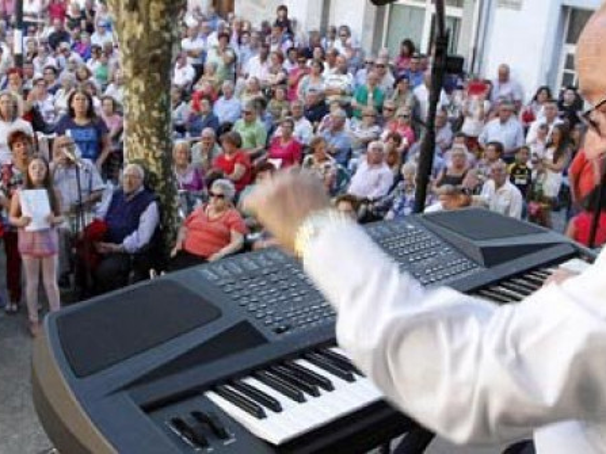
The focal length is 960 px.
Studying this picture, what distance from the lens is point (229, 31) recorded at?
15.7 metres

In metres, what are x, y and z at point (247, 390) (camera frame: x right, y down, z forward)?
(-0.10, 0.30, 1.76)

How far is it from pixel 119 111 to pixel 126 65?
2.47m

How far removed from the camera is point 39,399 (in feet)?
5.63

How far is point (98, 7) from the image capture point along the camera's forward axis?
17402 millimetres

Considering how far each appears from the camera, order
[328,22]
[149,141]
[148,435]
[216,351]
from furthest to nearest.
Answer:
[328,22]
[149,141]
[216,351]
[148,435]

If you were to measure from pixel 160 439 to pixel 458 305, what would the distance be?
611 mm

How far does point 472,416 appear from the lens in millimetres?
1126

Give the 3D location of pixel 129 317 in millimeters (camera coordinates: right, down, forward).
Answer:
(-343, 180, 1884)

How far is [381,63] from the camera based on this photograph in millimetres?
12778

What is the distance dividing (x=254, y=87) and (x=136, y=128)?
4241 mm

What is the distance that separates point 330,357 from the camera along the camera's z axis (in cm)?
196

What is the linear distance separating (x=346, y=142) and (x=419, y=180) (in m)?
6.83

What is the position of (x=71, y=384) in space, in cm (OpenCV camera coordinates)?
(-40, 27, 164)

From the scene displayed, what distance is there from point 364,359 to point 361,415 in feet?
2.19

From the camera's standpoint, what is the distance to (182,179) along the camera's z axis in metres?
7.93

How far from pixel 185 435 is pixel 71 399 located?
204mm

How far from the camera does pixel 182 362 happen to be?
1.77 meters

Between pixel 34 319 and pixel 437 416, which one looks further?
pixel 34 319

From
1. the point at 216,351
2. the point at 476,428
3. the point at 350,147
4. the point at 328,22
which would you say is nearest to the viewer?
the point at 476,428

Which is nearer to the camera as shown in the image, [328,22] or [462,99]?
[462,99]

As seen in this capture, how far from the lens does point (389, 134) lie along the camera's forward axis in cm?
869

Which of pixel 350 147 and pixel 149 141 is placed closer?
pixel 149 141
